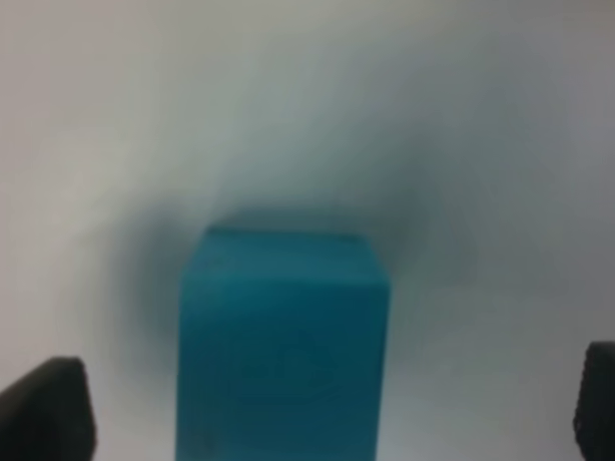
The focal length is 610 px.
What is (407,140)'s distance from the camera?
0.481 feet

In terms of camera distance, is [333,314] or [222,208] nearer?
[333,314]

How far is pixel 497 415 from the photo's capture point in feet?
0.53

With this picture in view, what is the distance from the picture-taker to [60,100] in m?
0.14

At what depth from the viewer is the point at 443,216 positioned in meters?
0.15

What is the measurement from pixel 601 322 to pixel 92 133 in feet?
0.44

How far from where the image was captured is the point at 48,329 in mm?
151

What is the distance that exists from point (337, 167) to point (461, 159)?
3.0 centimetres

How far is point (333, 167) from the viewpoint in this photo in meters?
0.15

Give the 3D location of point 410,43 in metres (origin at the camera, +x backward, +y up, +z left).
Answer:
(-0.142, 0.043, -0.024)

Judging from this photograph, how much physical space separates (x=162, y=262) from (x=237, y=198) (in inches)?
0.95

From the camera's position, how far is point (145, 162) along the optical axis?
5.69 inches

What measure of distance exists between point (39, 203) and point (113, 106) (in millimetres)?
29

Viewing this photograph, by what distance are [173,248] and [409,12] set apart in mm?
78

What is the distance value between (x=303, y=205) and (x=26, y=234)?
0.07m

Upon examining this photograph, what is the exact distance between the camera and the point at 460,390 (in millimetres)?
159

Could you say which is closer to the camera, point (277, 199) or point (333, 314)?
point (333, 314)

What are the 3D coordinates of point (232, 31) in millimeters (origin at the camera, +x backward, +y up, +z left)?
(-140, 45, 17)

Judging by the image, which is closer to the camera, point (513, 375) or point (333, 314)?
point (333, 314)

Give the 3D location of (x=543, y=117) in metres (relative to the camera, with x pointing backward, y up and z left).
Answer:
(-0.147, 0.027, -0.056)

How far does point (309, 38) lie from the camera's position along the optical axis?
0.14m
